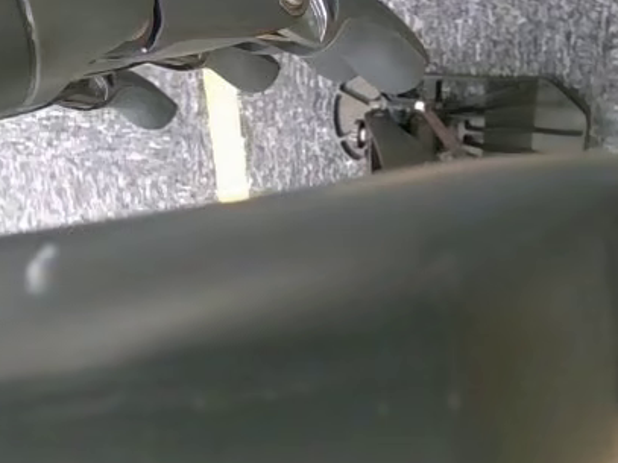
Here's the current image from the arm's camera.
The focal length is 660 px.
Q1. Estimate the distance between the camera and the spot at pixel (310, 149). Measure in inches. Digits only.
A1. 28.4

Q2. Give me the range from the camera to the spot at pixel (545, 108). Measure in inches. Digits only.
A2. 22.6

Q3. Pick the farther one: the spot at pixel (334, 143) or the spot at pixel (547, 11).
A3. spot at pixel (334, 143)

Q4. What is the distance between the camera and the spot at pixel (302, 146)? Measure in inches. Digits only.
A4. 28.6

Q5. How far from the camera would you say the spot at pixel (296, 108) is? Measure in inches. Digits only.
A5. 27.9

